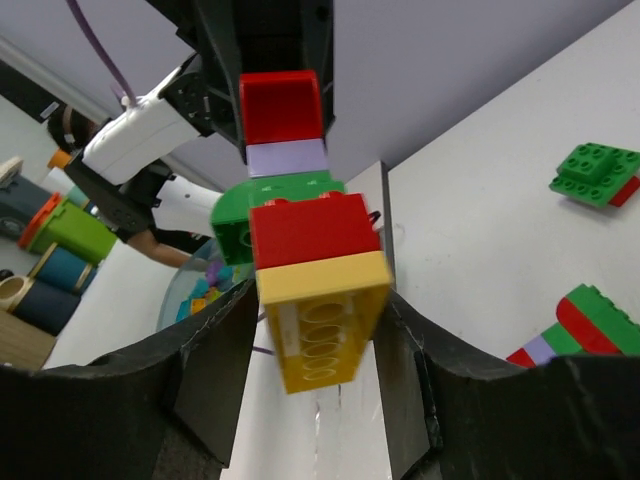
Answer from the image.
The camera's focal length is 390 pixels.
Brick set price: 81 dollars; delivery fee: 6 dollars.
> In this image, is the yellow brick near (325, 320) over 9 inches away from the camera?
no
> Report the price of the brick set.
81 dollars
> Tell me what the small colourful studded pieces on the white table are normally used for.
They are normally used for building toy models by snapping them together.
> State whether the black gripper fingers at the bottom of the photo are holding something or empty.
The gripper fingers are holding a toy brick that is part of a stack.
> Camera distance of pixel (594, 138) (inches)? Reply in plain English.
It's roughly 18.0 inches from the lens.
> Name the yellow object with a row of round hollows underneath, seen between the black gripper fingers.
It is a yellow toy building brick.
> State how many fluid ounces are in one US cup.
There are 8 US fluid ounces in one US cup.
